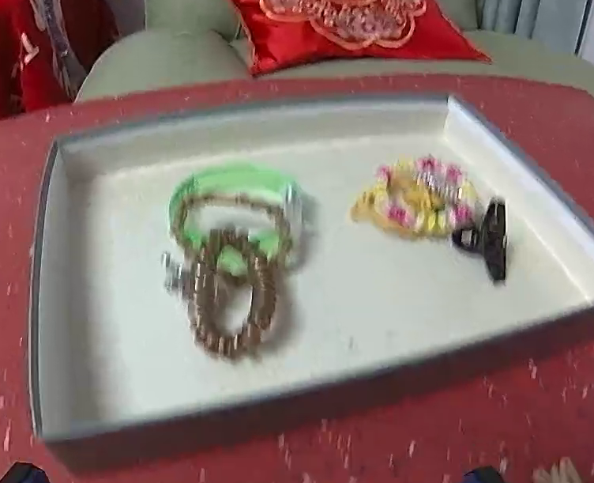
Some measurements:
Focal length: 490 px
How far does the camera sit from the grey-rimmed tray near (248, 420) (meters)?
It's about 0.164 metres away.
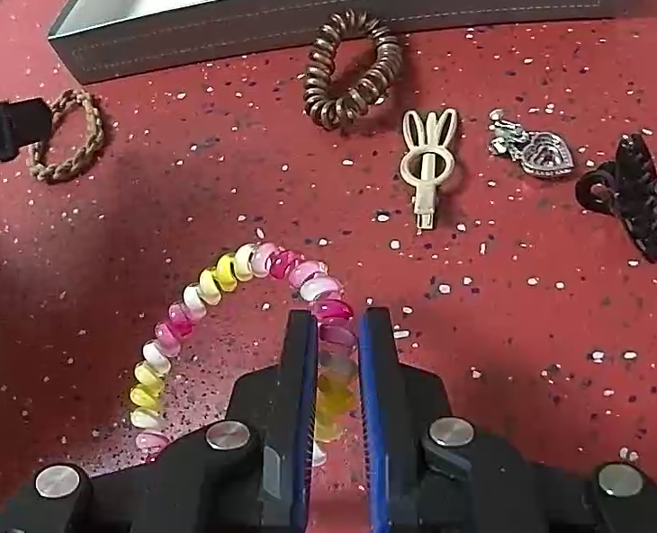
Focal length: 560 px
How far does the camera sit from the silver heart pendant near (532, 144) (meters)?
It's about 0.186 metres away.
